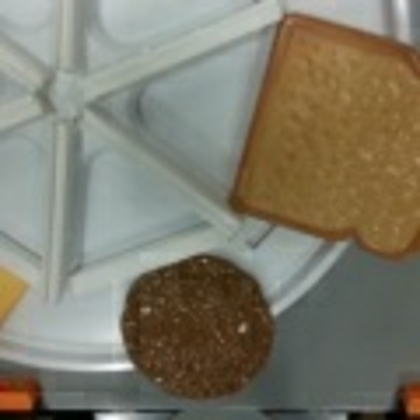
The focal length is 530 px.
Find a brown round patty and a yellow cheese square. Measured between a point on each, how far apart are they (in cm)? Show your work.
Brown round patty: at (197, 327), depth: about 25.4 cm
Yellow cheese square: at (12, 288), depth: about 24.9 cm
Offset across the image: about 8.8 cm
Depth offset = 25.4 - 24.9 = 0.5 cm
Straight-line distance = sqrt(offset across the image^2 + depth offset^2) = sqrt(8.8^2 + 0.5^2) = 8.8 cm
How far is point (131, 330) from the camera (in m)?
0.256
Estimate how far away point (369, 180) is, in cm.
21.3
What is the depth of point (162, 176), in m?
0.213
